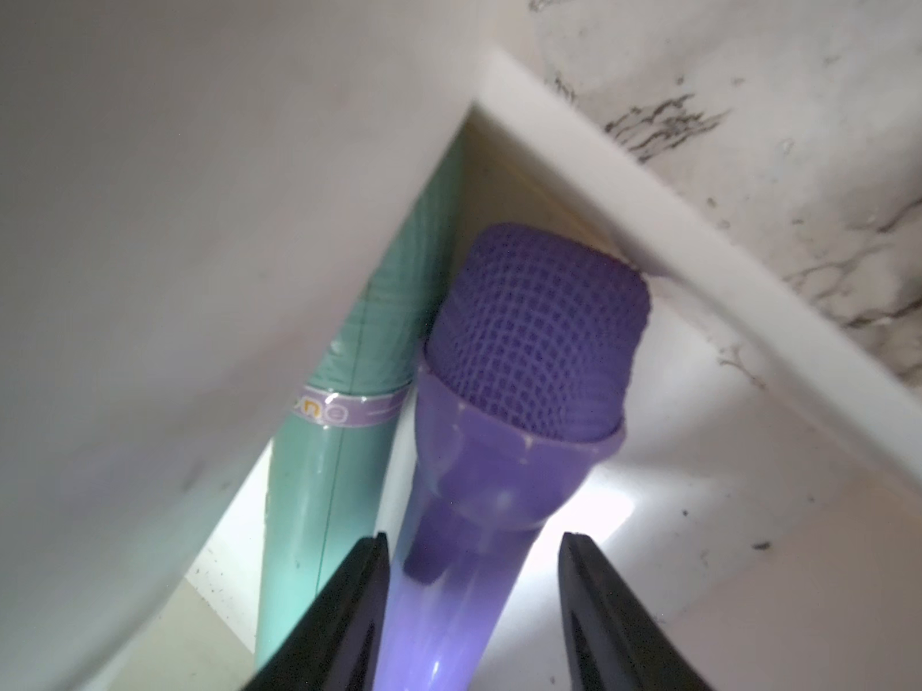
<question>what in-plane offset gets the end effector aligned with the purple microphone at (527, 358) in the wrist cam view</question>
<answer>Just 1.2 centimetres to the right and 5.2 centimetres up.</answer>
